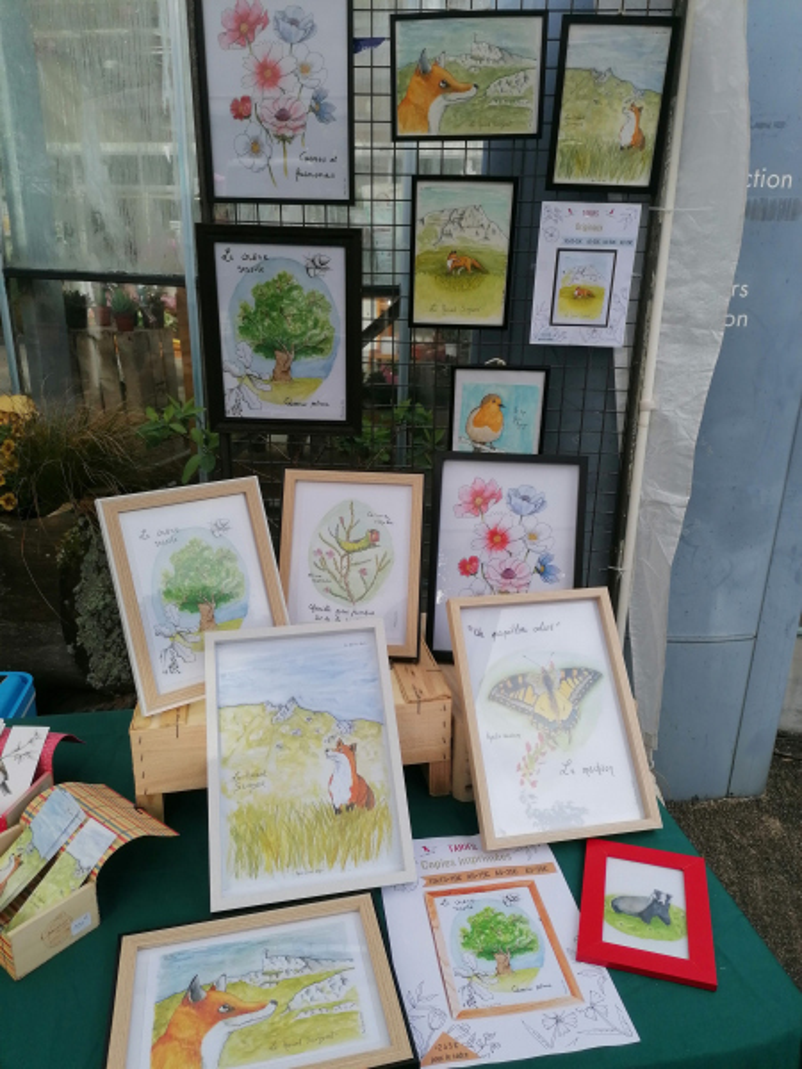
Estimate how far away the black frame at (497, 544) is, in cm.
126.7
